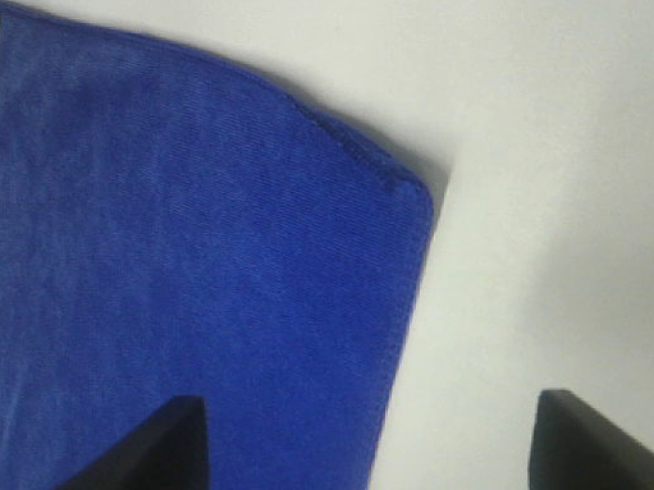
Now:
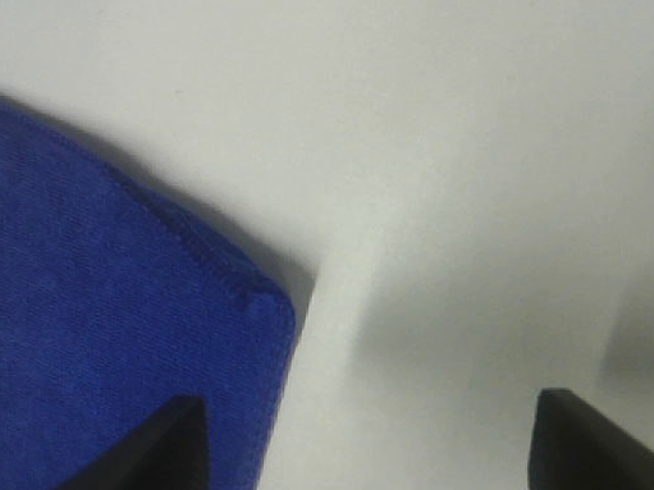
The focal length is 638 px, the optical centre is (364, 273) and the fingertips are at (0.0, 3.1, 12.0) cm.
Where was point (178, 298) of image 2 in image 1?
[339, 199]
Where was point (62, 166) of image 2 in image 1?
[249, 100]
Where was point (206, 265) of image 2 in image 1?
[361, 162]
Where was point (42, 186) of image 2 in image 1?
[235, 117]
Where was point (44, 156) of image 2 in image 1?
[236, 94]
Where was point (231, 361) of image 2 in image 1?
[380, 247]
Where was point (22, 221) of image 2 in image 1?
[221, 148]
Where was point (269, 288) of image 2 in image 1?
[411, 178]
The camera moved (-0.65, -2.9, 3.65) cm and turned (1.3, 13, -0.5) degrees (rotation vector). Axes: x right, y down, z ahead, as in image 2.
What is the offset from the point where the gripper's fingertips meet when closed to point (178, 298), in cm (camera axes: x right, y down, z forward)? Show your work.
Match in image 1: (339, 199)
Lens distortion: small
With the camera's turn undone = (339, 199) rotated by (-1.3, -13, 0.5) degrees = (191, 210)
Shift in y = 210 - 298 = -88 px
Pixels from centre = 210 - 273 = -63 px
Depth = (focal length · move down - pixels from centre · move ahead) / shift = (638 · (-2.9) - (-63) · 3.65) / (-88) = (-1850.2 - (-229.95)) / (-88) = -1620.25 / (-88) = 18.4 cm
Right of the camera = (x - centre x) · depth / focal length = (178 - 364) · 18.4 / 638 = -5.4 cm
Down from the camera = (y - centre y) · depth / focal length = (298 - 273) · 18.4 / 638 = 0.7 cm
Offset = (right, down, depth) - fingertips = (-5.4, 0.7, 18.4) - (0.0, 3.1, 12.0) = (-5.4, -2.4, 6.4) cm
If I closed now, would that point be between the fingertips? no
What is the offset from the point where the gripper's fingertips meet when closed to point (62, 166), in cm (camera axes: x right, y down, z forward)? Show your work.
Match in image 1: (249, 100)
Lens distortion: small
With the camera's turn undone = (249, 100) rotated by (-1.3, -13, 0.5) degrees = (93, 102)
Shift in y = 102 - 166 = -64 px
Pixels from centre = 102 - 273 = -171 px
Depth = (focal length · move down - pixels from centre · move ahead) / shift = (638 · (-2.9) - (-171) · 3.65) / (-64) = (-1850.2 - (-624.15)) / (-64) = -1226.05 / (-64) = 19.2 cm
Right of the camera = (x - centre x) · depth / focal length = (62 - 364) · 19.2 / 638 = -9.1 cm
Down from the camera = (y - centre y) · depth / focal length = (166 - 273) · 19.2 / 638 = -3.2 cm
Offset = (right, down, depth) - fingertips = (-9.1, -3.2, 19.2) - (0.0, 3.1, 12.0) = (-9.1, -6.3, 7.2) cm
If I closed now, would that point be between the fingertips? no
